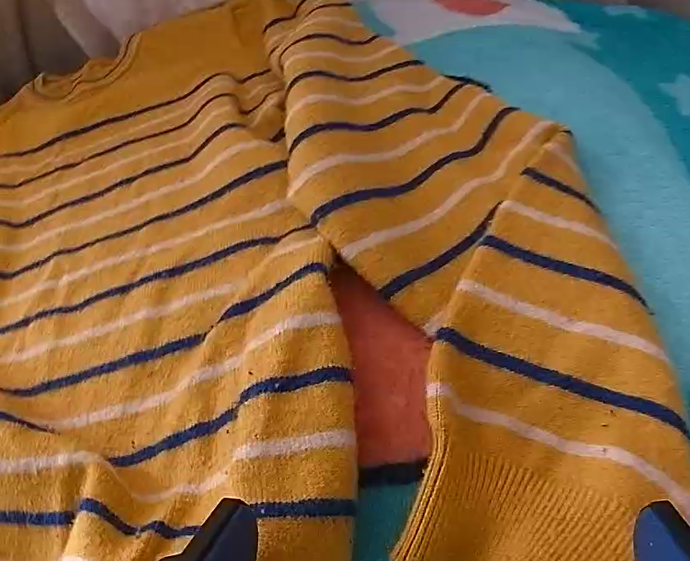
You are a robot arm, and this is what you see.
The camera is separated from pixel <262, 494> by 14.2 cm.
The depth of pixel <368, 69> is 27.7 cm.
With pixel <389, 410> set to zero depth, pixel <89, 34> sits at 21.7 cm.
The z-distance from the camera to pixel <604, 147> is 24.4 cm.
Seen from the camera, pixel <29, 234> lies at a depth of 27.0 cm.
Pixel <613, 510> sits 12.6 cm from the camera.
